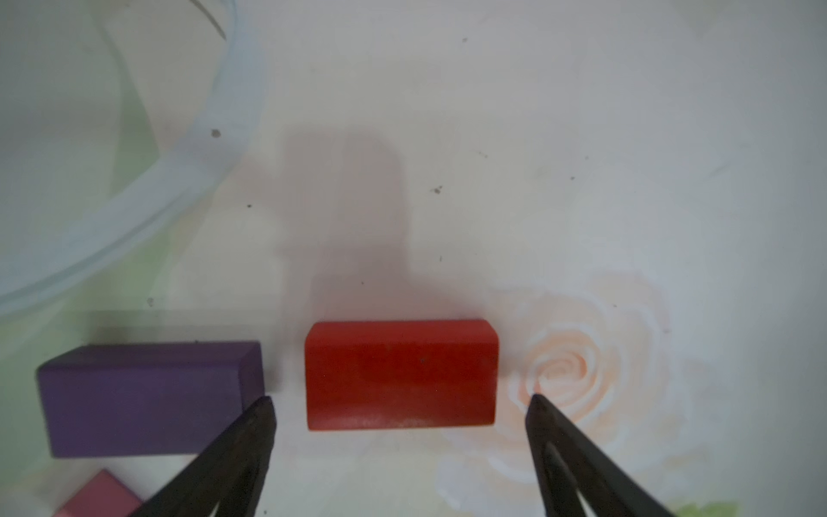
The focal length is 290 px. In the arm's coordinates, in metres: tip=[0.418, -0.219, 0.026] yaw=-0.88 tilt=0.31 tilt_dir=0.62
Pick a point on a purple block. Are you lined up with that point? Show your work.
Purple block: pixel (130, 399)
Spot straight below the gripper: (404, 414)
Offset right in the picture ≈ -0.087 m
Offset up in the picture ≈ 0.006 m
Picture right, in the arm's axes = (cos(yaw), sin(yaw)) = (cos(-0.88), sin(-0.88)) = (0.637, -0.771)
Picture up, in the arm's axes = (-sin(yaw), cos(yaw)) = (0.771, 0.637)
Move = offset right * picture right + offset up * picture up = -0.087 * (0.637, -0.771) + 0.006 * (0.771, 0.637) = (-0.051, 0.071) m
Target = tip + move = (0.418, -0.219) + (-0.051, 0.071) = (0.367, -0.148) m
Length of the move = sqrt((-0.051)^2 + 0.071^2) = 0.087 m
Lined up (within 0.02 m)? 0.087 >= 0.02, so no
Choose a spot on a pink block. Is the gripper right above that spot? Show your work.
Pink block: pixel (104, 498)
Spot straight below the gripper: (404, 414)
Offset right in the picture ≈ -0.112 m
Offset up in the picture ≈ -0.038 m
Picture right, in the arm's axes = (cos(yaw), sin(yaw)) = (cos(-0.88), sin(-0.88)) = (0.637, -0.771)
Picture up, in the arm's axes = (-sin(yaw), cos(yaw)) = (0.771, 0.637)
Move = offset right * picture right + offset up * picture up = -0.112 * (0.637, -0.771) + (-0.038) * (0.771, 0.637) = (-0.101, 0.062) m
Target = tip + move = (0.418, -0.219) + (-0.101, 0.062) = (0.317, -0.157) m
Length of the move = sqrt((-0.101)^2 + 0.062^2) = 0.119 m
Lined up (within 0.02 m)? 0.119 >= 0.02, so no
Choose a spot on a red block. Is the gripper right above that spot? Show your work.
Red block: pixel (389, 374)
Spot straight below the gripper: (404, 414)
Offset right in the picture ≈ -0.006 m
Offset up in the picture ≈ 0.014 m
Picture right, in the arm's axes = (cos(yaw), sin(yaw)) = (cos(-0.88), sin(-0.88)) = (0.637, -0.771)
Picture up, in the arm's axes = (-sin(yaw), cos(yaw)) = (0.771, 0.637)
Move = offset right * picture right + offset up * picture up = -0.006 * (0.637, -0.771) + 0.014 * (0.771, 0.637) = (0.007, 0.014) m
Target = tip + move = (0.418, -0.219) + (0.007, 0.014) = (0.425, -0.205) m
Length of the move = sqrt(0.007^2 + 0.014^2) = 0.016 m
Lined up (within 0.02 m)? 0.016 < 0.02, so yes
